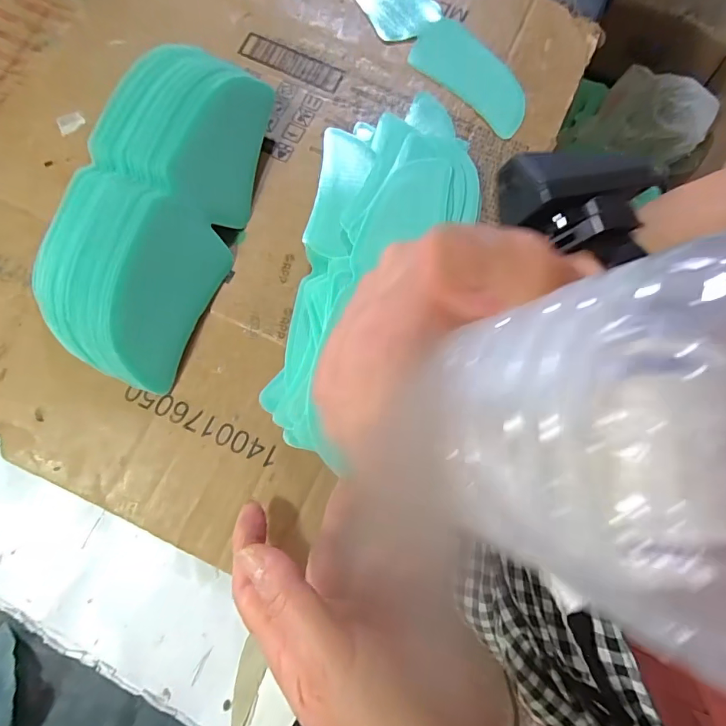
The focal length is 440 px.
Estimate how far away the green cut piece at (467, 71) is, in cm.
36.8
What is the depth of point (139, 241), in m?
0.270
